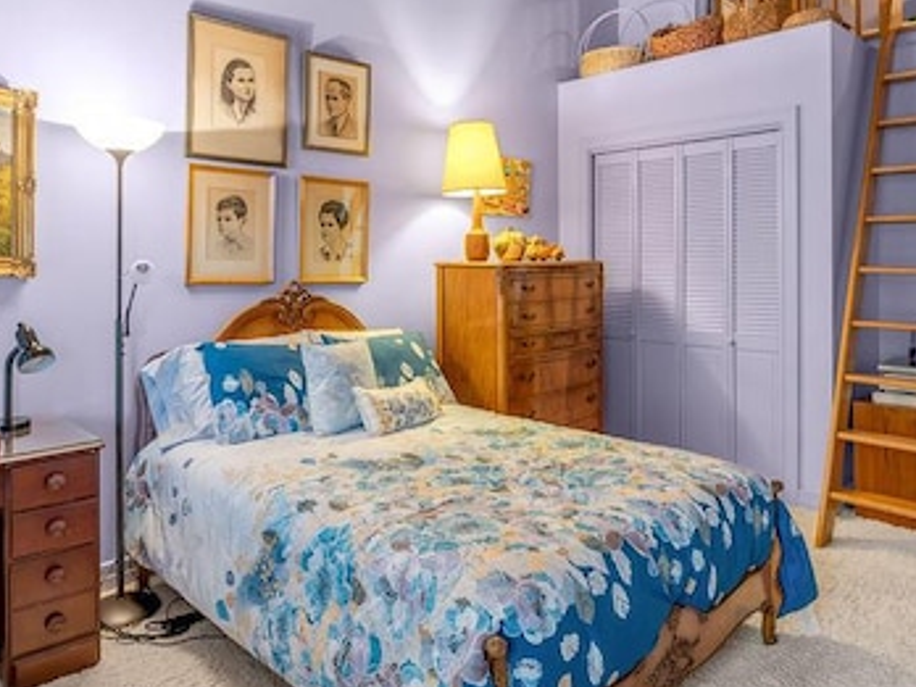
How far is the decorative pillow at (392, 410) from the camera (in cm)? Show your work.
Edge pixels: (358, 413), (440, 401)
Physical span ≈ 33.5 cm
Span in the image = √((440 − 358)² + (413 − 401)²) = 83 px
Focal length ≈ 740 px
Depth = focal length × physical span / span in the image = 740 × 33.5 / 83 = 298.7 cm
